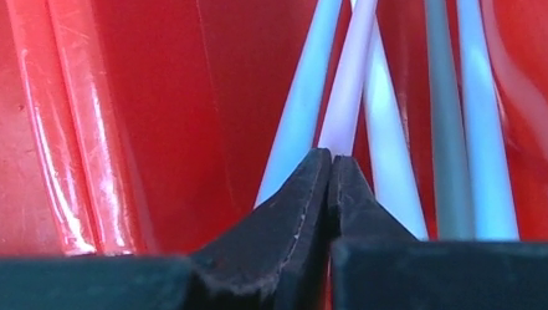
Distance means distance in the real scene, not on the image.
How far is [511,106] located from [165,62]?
0.331ft

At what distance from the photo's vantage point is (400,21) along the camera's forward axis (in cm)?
18.1

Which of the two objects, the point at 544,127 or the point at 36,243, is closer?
the point at 544,127

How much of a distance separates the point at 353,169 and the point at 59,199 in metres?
0.067

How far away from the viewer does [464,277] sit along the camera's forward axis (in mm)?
33

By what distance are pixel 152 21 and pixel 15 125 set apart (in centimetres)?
9.1

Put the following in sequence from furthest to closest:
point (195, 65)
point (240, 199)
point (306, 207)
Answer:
point (240, 199) → point (195, 65) → point (306, 207)

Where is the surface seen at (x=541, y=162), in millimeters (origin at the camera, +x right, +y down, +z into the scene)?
(70, 2, 132)

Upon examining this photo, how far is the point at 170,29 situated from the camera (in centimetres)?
16.5

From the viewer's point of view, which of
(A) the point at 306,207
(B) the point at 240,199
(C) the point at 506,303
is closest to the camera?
(C) the point at 506,303

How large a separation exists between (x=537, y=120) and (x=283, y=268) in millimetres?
88

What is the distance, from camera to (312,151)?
14.1cm

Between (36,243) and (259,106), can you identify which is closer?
(259,106)

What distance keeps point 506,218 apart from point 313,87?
66 mm

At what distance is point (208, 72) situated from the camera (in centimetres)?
19.5

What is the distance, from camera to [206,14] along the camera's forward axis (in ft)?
0.629

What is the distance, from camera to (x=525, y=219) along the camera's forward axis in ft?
0.494

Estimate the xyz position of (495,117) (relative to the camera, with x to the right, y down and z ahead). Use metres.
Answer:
(0.065, -0.011, 0.150)

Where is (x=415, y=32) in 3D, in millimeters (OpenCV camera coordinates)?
(50, -43, 181)

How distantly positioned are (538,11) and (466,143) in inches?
1.85

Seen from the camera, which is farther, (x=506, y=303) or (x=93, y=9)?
(x=93, y=9)

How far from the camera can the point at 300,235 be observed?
9.0 cm

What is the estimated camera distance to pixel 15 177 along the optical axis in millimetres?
218
